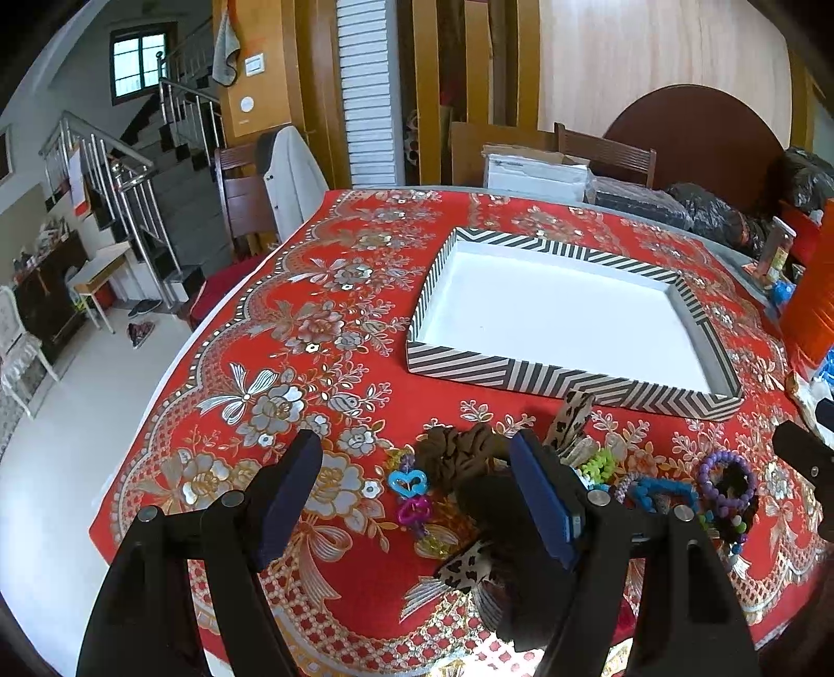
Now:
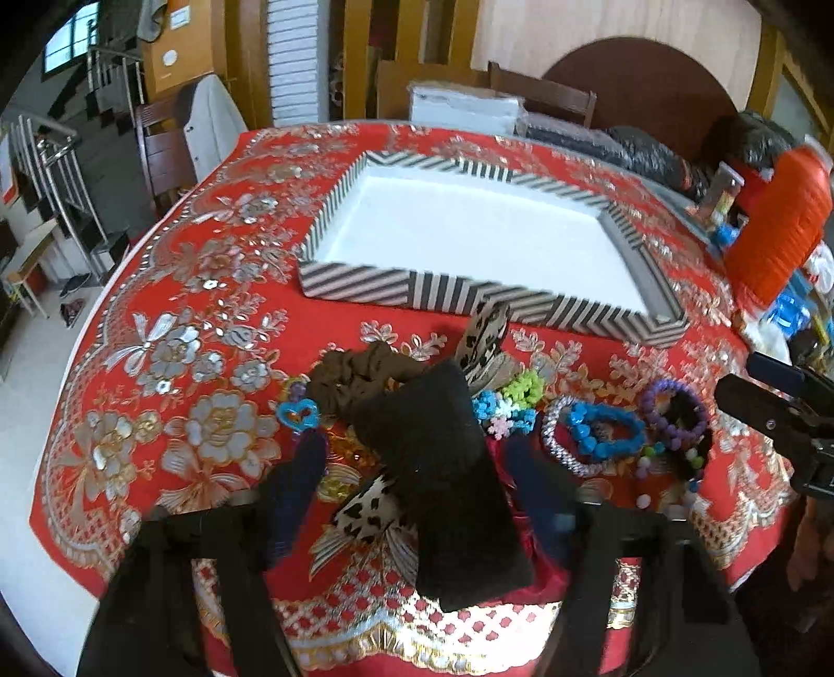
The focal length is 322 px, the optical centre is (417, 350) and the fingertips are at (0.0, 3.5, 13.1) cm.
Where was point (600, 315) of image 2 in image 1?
[667, 396]
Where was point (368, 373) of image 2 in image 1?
[472, 451]
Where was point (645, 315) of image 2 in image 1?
[706, 394]
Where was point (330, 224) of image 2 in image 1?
[430, 302]
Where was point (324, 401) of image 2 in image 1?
[432, 473]
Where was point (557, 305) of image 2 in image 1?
[632, 389]
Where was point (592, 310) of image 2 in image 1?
[661, 392]
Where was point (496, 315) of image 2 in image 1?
[584, 405]
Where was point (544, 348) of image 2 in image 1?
[617, 428]
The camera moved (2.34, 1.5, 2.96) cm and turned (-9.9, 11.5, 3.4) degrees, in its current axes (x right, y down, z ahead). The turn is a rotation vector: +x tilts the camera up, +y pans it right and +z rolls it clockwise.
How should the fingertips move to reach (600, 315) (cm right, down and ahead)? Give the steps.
In image 1: (667, 396)
Lens distortion: too large to triangulate
Depth by eye ≈ 21.3 cm
Right of the camera ≈ 13.7 cm
Down from the camera ≈ -2.6 cm
Offset = (right, down, depth) - fingertips = (13.7, -2.6, 21.3) - (0.0, 3.5, 13.1) = (13.7, -6.1, 8.2) cm
If I closed now, would that point be between the fingertips? no
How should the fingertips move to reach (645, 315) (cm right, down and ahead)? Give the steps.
In image 1: (706, 394)
Lens distortion: too large to triangulate
Depth by eye ≈ 20.6 cm
Right of the camera ≈ 18.0 cm
Down from the camera ≈ -2.7 cm
Offset = (right, down, depth) - fingertips = (18.0, -2.7, 20.6) - (0.0, 3.5, 13.1) = (18.0, -6.2, 7.5) cm
If I closed now, would that point be between the fingertips? no
